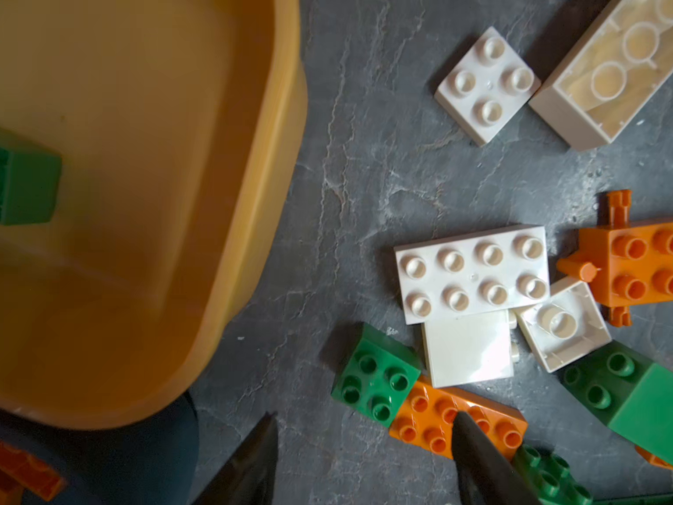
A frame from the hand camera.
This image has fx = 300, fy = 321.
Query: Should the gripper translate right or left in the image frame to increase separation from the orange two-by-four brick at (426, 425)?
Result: left
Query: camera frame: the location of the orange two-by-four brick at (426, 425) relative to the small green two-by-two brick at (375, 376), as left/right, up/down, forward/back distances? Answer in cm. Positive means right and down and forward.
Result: (2.6, 2.9, 1.5)
